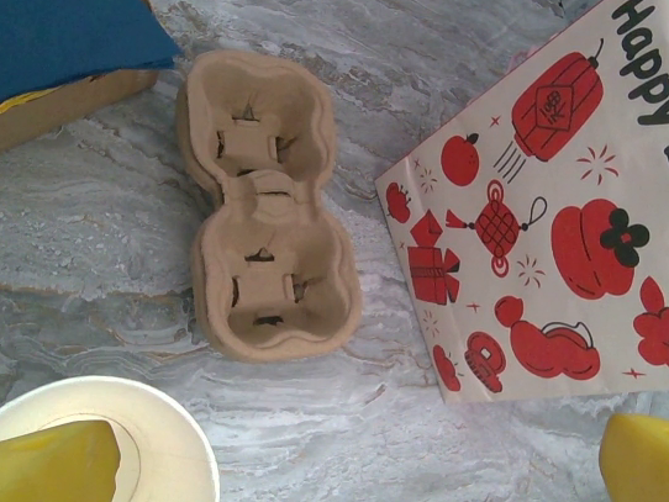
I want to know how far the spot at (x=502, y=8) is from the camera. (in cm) 63.8 cm
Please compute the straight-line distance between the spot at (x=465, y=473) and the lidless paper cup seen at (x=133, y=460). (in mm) 276 mm
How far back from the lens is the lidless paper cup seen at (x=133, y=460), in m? 0.257 m
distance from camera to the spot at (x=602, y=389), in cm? 28.2 cm
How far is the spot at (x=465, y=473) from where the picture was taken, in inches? 15.9 in
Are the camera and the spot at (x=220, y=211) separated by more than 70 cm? No
